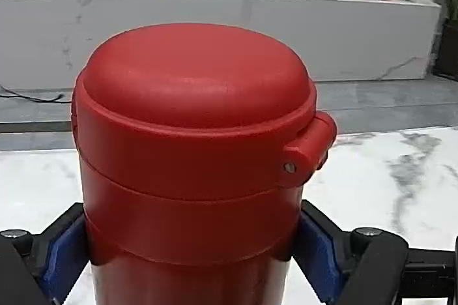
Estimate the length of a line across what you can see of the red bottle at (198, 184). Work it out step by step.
Physical span ~ 5.0 cm
Edges: (82, 184), (303, 184)
Span in the image = 303 - 82 = 221 px
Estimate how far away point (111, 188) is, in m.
0.103
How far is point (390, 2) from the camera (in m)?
1.519
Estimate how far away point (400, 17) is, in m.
1.551
